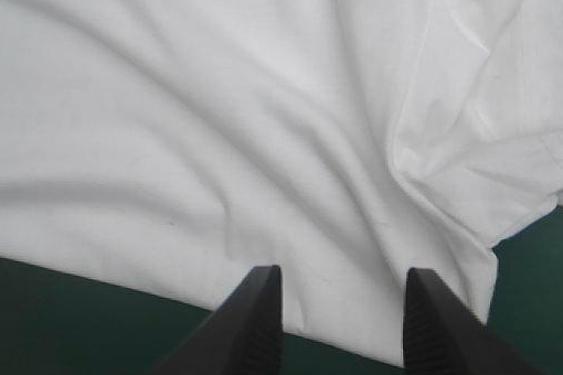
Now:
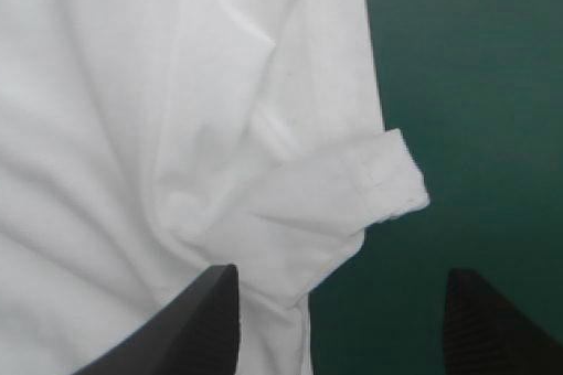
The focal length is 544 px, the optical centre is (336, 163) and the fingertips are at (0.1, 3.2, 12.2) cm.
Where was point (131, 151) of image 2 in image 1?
[383, 111]
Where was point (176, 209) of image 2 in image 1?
[405, 160]
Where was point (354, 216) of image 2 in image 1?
[553, 179]
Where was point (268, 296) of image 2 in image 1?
[474, 233]
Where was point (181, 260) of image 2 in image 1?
[407, 197]
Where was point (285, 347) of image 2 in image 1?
[481, 281]
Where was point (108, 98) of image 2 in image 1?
[372, 71]
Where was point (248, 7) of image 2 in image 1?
[473, 24]
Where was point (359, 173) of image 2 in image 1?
[557, 149]
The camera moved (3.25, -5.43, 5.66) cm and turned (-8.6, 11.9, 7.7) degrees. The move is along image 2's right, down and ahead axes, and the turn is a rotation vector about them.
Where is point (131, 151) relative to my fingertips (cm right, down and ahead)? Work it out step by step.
Same point in image 1: (383, 111)
Lens distortion: small
With the camera's turn undone = (383, 111) rotated by (8.6, -11.9, -7.7) degrees = (256, 28)
Parallax in x = 256 - 131 = 125 px
Pixels from centre = 256 - 336 = -80 px
Depth = (focal length × move right - pixels from centre × move ahead) / parallax = (544 × 3.25 - (-80) × 5.66) / 125 = (1768 - (-452.8)) / 125 = 2220.8 / 125 = 17.8 cm
Right of the camera = (x - centre x) × depth / focal length = (131 - 336) × 17.8 / 544 = -6.7 cm
Down from the camera = (y - centre y) × depth / focal length = (151 - 163) × 17.8 / 544 = -0.4 cm
From the fingertips = (right, down, depth) - fingertips = (-6.7, -0.4, 17.8) - (0.1, 3.2, 12.2) = (-6.8, -3.6, 5.6) cm
Is that point where the fingertips would close? no
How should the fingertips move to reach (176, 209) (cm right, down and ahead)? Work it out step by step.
Same point in image 1: (405, 160)
Lens distortion: small
With the camera's turn undone = (405, 160) rotated by (8.6, -11.9, -7.7) degrees = (285, 76)
Parallax in y = 76 - 209 = -133 px
Pixels from centre = 76 - 163 = -87 px
Depth = (focal length × move down - pixels from centre × move ahead) / parallax = (544 × (-5.43) - (-87) × 5.66) / (-133) = (-2953.92 - (-492.42)) / (-133) = -2461.5 / (-133) = 18.5 cm
Right of the camera = (x - centre x) × depth / focal length = (176 - 336) × 18.5 / 544 = -5.4 cm
Down from the camera = (y - centre y) × depth / focal length = (209 - 163) × 18.5 / 544 = 1.6 cm
From the fingertips = (right, down, depth) - fingertips = (-5.4, 1.6, 18.5) - (0.1, 3.2, 12.2) = (-5.5, -1.6, 6.3) cm
Is that point where the fingertips would close? no
